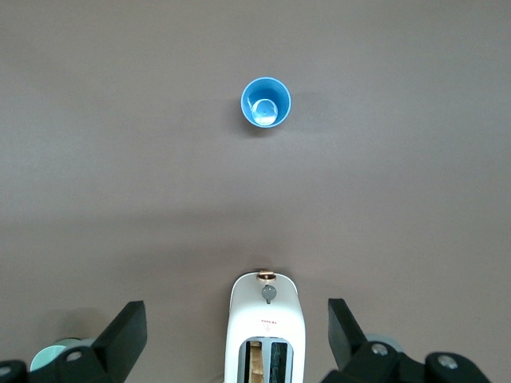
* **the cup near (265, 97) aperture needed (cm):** 9
